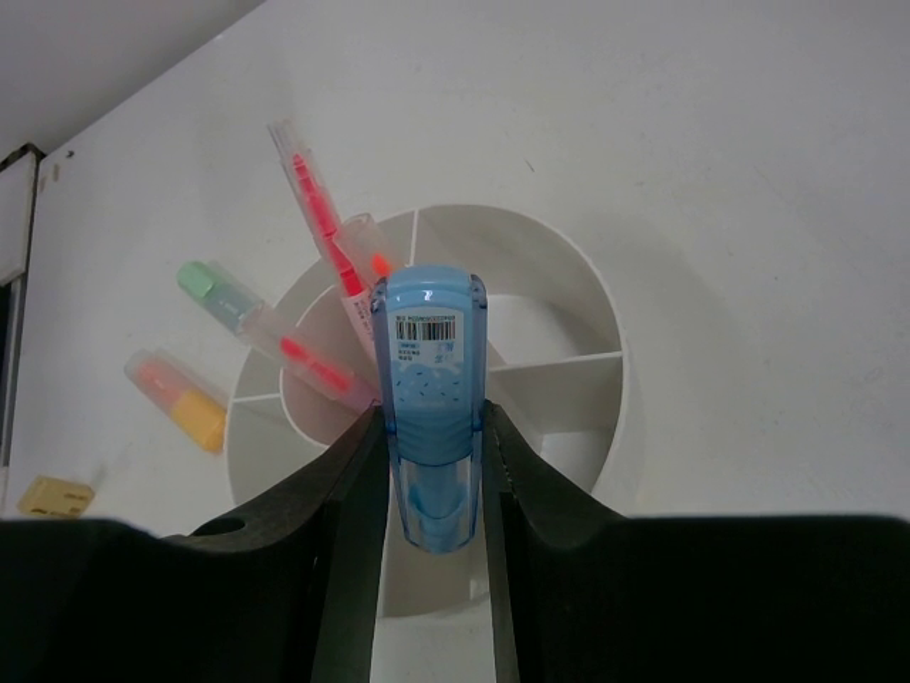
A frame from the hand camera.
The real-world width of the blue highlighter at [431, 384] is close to 2.4 cm.
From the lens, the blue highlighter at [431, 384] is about 13.1 cm away.
